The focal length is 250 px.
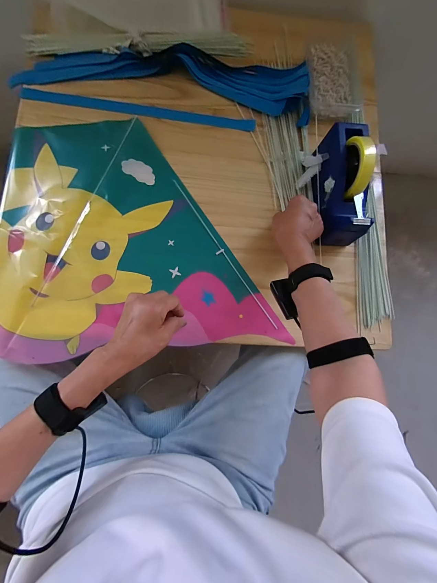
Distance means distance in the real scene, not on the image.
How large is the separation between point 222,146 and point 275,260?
0.27 meters

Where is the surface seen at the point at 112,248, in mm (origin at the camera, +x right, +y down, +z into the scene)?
(-206, -83, 476)

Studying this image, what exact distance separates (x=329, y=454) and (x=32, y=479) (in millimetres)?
445

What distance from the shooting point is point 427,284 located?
1068mm

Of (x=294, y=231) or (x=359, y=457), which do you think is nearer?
(x=359, y=457)

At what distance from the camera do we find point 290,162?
1.702 feet

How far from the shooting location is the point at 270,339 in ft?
1.51

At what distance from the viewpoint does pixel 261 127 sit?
53.0 centimetres

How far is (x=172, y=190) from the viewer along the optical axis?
0.50 metres

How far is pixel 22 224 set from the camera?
0.47m

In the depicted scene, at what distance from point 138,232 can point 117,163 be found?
0.482ft

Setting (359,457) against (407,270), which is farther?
(407,270)

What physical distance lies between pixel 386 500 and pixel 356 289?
0.39 meters

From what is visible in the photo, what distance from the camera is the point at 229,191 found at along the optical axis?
52.1 cm

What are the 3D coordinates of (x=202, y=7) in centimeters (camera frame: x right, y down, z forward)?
(-3.6, -63.1, 54.7)

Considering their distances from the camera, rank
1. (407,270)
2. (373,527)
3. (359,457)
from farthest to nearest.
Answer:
(407,270), (359,457), (373,527)

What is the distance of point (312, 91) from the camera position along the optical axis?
50.9 cm

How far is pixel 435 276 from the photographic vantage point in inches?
41.65

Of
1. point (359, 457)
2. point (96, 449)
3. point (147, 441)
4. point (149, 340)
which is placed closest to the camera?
point (359, 457)

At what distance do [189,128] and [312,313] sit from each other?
457 mm

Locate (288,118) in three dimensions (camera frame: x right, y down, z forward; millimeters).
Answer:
(152, -377, 537)

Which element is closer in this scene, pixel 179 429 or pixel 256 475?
pixel 256 475

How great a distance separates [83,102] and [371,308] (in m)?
0.73
